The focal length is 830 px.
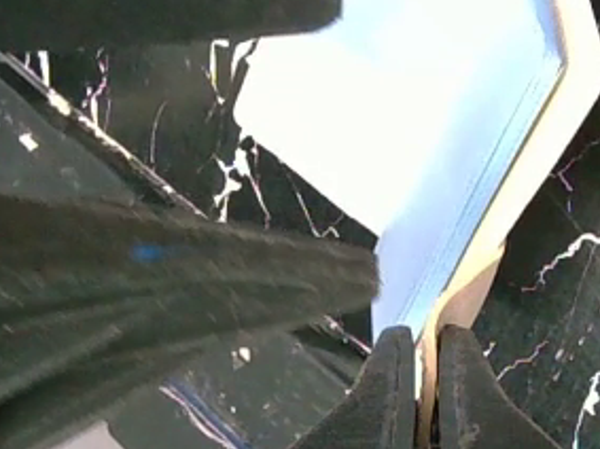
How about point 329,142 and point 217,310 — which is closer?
point 217,310

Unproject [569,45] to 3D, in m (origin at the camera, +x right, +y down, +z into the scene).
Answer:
(0.049, -0.033, 0.147)

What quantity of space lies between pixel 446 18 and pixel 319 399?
151mm

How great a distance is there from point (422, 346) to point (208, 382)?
0.764ft

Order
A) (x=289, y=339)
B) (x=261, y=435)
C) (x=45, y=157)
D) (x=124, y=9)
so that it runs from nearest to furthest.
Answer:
(x=124, y=9) < (x=289, y=339) < (x=261, y=435) < (x=45, y=157)

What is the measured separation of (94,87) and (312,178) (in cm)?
11.8

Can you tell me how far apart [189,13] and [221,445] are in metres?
0.218

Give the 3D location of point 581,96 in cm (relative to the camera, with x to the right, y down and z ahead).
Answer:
(4.9, -2.3, 14.0)

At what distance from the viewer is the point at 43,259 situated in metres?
0.111

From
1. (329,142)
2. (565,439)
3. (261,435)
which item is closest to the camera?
(565,439)

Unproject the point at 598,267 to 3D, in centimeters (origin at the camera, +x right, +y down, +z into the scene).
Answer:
(8.1, 1.2, 21.8)

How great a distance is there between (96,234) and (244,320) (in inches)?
1.59

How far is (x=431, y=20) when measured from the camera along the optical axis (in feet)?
0.758

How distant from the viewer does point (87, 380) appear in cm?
15.0

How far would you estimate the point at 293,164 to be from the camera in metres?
0.285

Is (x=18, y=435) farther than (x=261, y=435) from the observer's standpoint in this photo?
No

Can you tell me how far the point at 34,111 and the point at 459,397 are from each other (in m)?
0.324

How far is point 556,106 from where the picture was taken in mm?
141

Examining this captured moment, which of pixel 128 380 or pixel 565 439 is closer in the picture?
pixel 128 380

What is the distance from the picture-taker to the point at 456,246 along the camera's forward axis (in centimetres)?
16.1

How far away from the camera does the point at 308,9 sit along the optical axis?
182mm

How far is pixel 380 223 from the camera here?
265 millimetres

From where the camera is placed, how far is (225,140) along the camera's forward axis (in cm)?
30.7
